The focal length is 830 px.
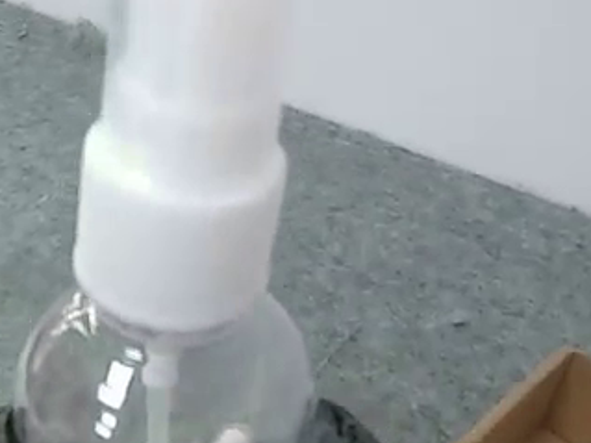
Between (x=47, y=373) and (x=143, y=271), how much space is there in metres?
0.028

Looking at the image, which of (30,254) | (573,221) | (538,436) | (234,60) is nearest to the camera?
(234,60)

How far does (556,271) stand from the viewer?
1.471ft

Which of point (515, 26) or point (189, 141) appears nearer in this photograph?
point (189, 141)

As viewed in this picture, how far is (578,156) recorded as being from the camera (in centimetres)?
49.2

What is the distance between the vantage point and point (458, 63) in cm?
49.4

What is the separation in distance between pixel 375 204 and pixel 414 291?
0.212 ft

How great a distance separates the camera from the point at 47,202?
451 millimetres

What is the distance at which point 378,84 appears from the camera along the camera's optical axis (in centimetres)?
52.7

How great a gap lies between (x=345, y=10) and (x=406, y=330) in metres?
0.205

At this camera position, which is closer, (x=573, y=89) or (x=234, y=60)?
(x=234, y=60)

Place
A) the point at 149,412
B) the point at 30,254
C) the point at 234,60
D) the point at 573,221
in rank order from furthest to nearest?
the point at 573,221 > the point at 30,254 > the point at 149,412 > the point at 234,60

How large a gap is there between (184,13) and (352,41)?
451 millimetres

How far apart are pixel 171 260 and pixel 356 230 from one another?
36.5 cm

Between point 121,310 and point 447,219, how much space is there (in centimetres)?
38.4

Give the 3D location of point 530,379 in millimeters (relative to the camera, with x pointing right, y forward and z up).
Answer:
(88, 327, -60)

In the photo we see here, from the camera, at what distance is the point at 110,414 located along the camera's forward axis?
0.108 metres

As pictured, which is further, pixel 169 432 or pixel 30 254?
pixel 30 254

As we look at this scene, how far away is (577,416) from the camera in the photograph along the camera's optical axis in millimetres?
366

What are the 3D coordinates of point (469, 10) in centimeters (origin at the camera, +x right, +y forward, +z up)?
(9.2, 47.1, 11.3)

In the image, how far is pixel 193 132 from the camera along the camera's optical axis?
87 millimetres

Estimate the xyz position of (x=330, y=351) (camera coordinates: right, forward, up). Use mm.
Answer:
(17, 397, -61)

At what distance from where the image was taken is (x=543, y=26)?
18.02 inches
